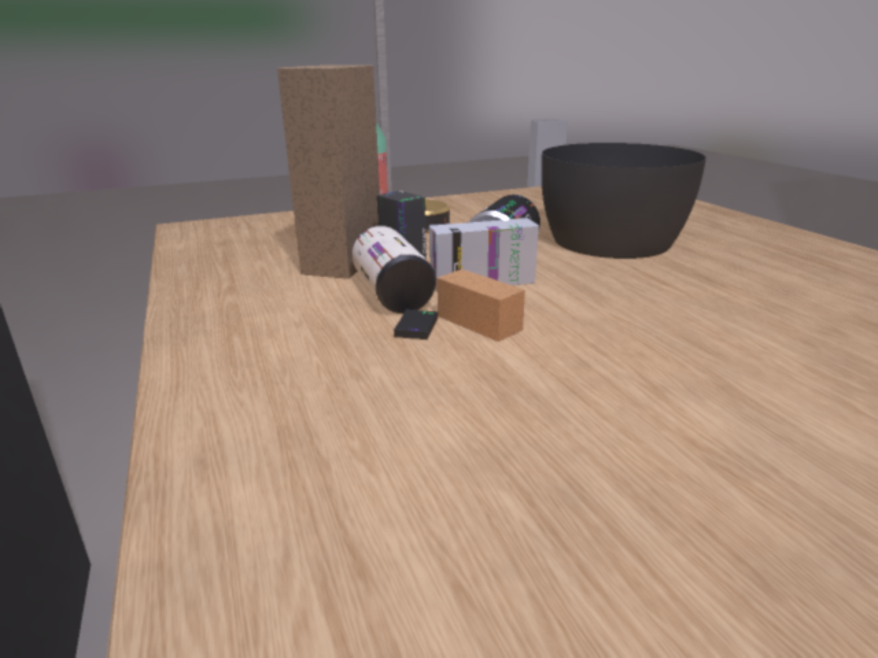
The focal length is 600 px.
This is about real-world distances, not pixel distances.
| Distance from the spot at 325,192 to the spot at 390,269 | 15.7 centimeters |
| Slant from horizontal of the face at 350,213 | 89 deg |
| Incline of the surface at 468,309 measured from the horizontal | 90 deg |
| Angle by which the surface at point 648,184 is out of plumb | 2 deg |
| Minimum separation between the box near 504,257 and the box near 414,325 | 7.2 centimeters |
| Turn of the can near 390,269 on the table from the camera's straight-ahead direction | 19 deg |
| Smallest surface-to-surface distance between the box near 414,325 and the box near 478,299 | 0.5 centimeters |
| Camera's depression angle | 25 deg |
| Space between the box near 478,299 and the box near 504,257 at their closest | 4.6 centimeters |
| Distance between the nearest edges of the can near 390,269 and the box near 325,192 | 1.2 centimeters |
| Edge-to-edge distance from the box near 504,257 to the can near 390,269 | 1.6 centimeters |
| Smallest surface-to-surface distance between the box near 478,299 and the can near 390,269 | 1.3 centimeters |
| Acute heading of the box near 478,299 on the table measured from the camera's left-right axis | 46 deg |
